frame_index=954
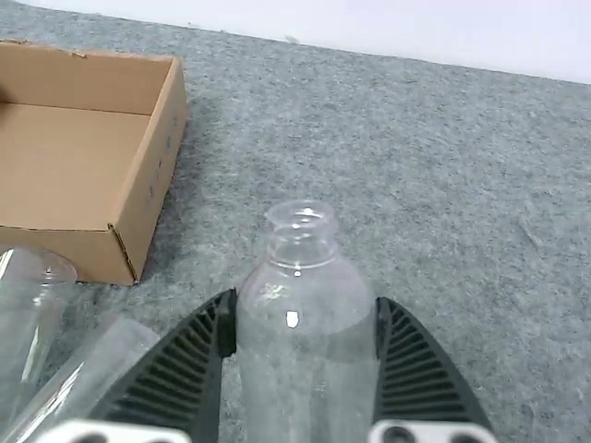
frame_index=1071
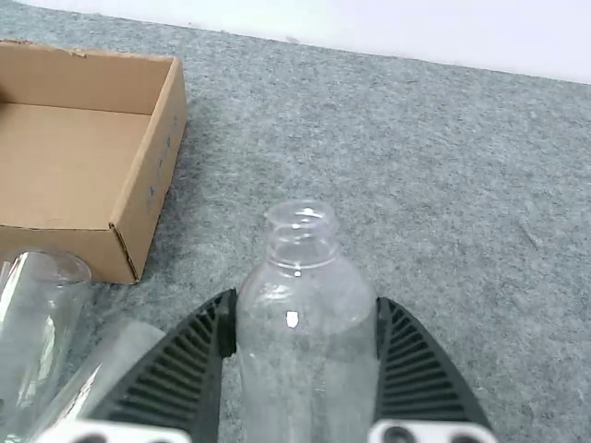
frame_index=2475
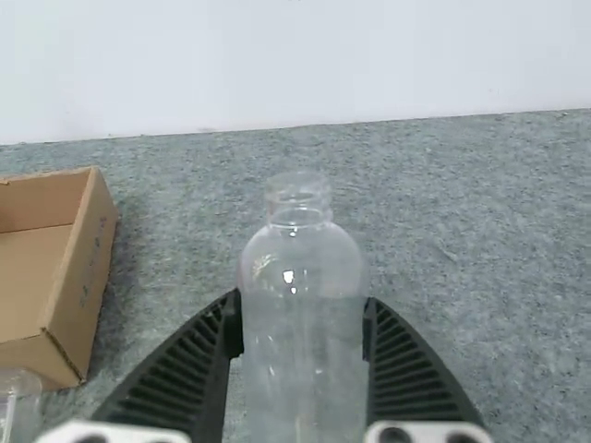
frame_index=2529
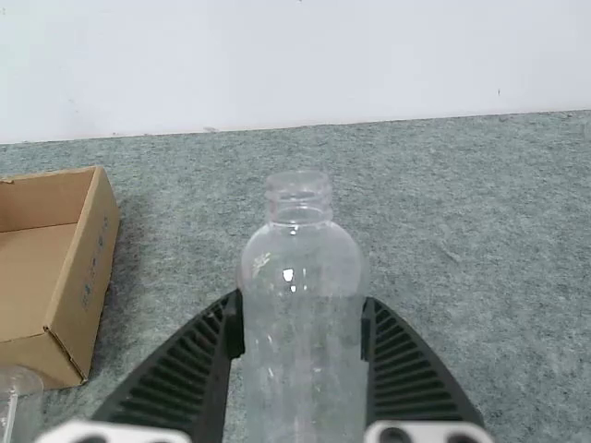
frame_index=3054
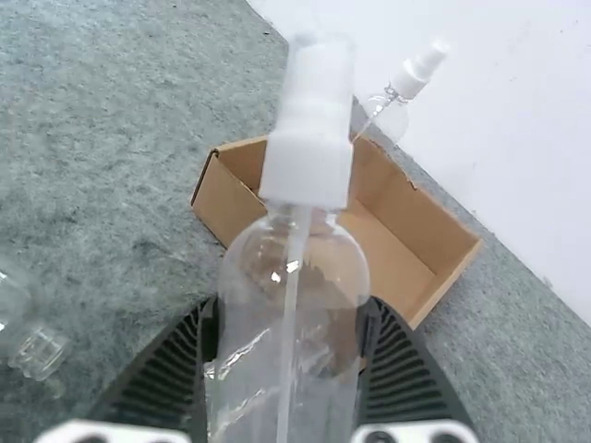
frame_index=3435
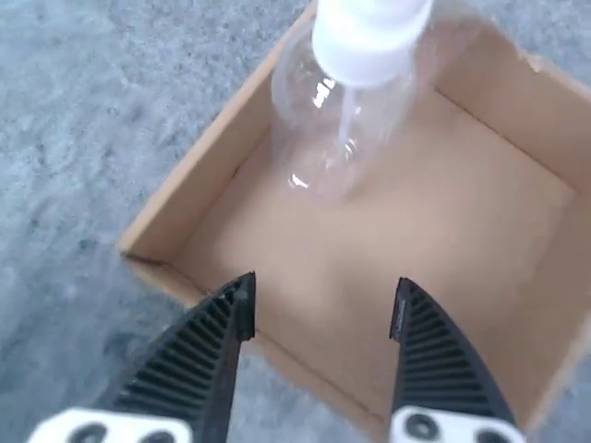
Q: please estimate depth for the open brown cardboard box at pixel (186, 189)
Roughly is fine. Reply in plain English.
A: That's 7 in.
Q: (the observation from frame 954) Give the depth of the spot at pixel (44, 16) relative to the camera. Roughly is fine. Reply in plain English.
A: 16 in, roughly.
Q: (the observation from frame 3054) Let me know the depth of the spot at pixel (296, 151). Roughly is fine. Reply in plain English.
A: Close to 4 in.
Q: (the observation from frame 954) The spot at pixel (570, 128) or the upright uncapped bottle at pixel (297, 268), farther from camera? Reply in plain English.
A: The spot at pixel (570, 128), by depth.
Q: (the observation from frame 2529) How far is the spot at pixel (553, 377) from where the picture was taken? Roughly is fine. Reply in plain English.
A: The spot at pixel (553, 377) sits about 10 in away.
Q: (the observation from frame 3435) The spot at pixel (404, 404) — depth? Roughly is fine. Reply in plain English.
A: I'd estimate 3 in.
